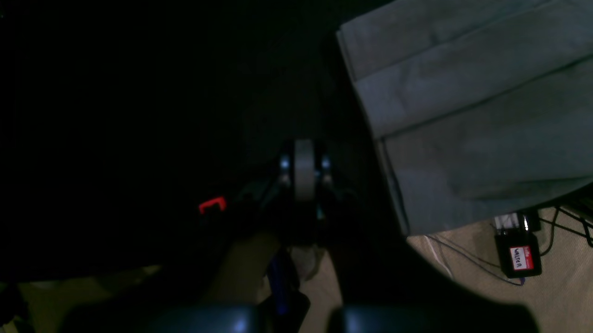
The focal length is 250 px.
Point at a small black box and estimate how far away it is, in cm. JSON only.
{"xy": [517, 251], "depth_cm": 74.7}
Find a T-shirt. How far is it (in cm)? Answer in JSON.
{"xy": [468, 106], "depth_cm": 17.6}
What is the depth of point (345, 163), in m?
0.214
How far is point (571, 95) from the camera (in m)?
0.158
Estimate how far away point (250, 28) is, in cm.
22.6
